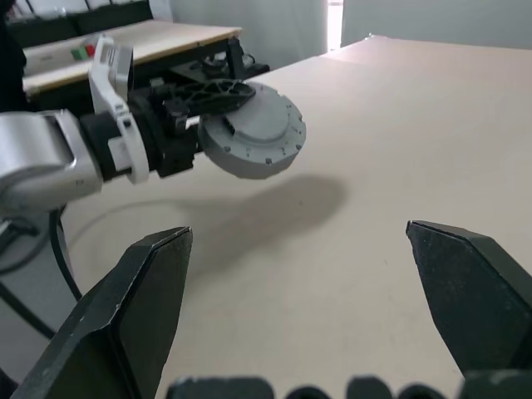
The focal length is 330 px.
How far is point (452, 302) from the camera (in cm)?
8.0
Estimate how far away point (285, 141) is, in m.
0.268
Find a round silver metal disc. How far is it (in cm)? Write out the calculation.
Pixel: (253, 141)
Edge pixels: (235, 111), (283, 169)
Size in the image = sqrt((283 - 235)^2 + (169 - 111)^2) = 75 px
Real size ≈ 6.0 cm
Depth = focal length * real size / size in the image = 330 * 6.0 / 75 = 26.4 cm
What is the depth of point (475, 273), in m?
0.072
